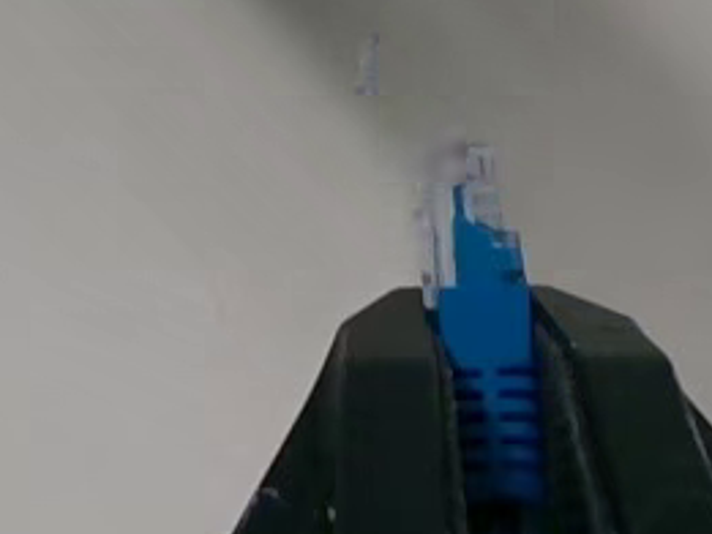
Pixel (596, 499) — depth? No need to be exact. Approximately 0.07 metres.
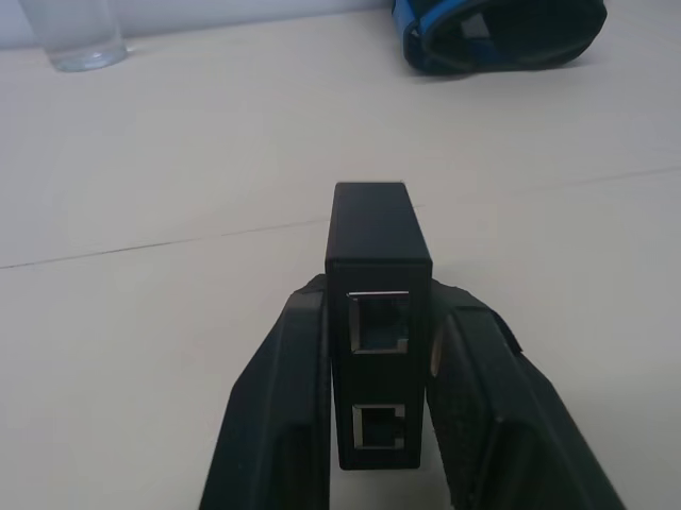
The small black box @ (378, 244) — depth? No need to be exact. Approximately 0.08 metres.
